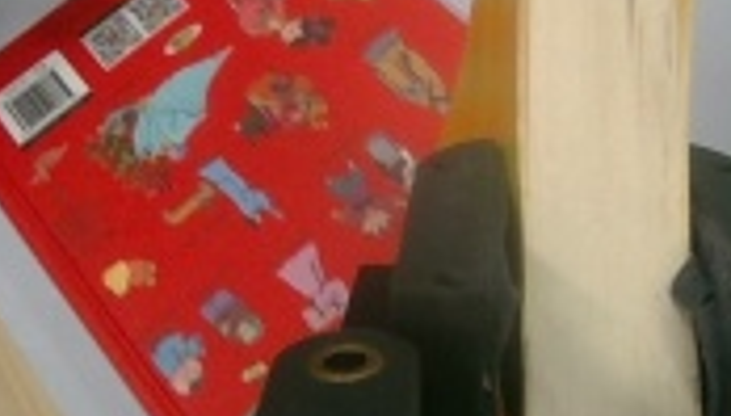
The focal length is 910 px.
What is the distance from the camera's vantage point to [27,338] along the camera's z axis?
0.35 m

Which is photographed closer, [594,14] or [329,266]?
[594,14]

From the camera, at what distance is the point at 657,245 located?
86mm

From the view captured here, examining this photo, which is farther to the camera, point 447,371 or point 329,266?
point 329,266

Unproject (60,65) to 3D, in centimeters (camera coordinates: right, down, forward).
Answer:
(-12.1, -5.8, 38.6)

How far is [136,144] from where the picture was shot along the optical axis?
1.188ft

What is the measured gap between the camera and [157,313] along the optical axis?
0.33 m

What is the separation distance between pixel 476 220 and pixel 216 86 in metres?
0.29

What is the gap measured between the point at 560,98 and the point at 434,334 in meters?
0.03

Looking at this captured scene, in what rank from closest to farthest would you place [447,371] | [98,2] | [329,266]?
1. [447,371]
2. [329,266]
3. [98,2]

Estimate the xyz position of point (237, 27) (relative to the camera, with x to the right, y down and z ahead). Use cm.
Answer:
(-5.0, -7.2, 37.0)

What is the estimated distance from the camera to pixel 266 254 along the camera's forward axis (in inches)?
13.07

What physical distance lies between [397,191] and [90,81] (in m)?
0.14

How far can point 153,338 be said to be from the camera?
1.086 ft

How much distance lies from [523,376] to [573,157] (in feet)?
0.07

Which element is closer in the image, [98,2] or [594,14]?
[594,14]

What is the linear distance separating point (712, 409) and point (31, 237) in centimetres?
31.9

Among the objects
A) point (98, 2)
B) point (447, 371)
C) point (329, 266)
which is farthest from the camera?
point (98, 2)

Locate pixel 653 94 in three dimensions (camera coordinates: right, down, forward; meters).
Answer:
(0.029, -0.012, 0.090)

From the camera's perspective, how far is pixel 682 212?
8.7 centimetres

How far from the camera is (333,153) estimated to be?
1.114 feet

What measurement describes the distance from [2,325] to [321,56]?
16.4cm

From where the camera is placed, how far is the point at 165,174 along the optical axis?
1.162 feet
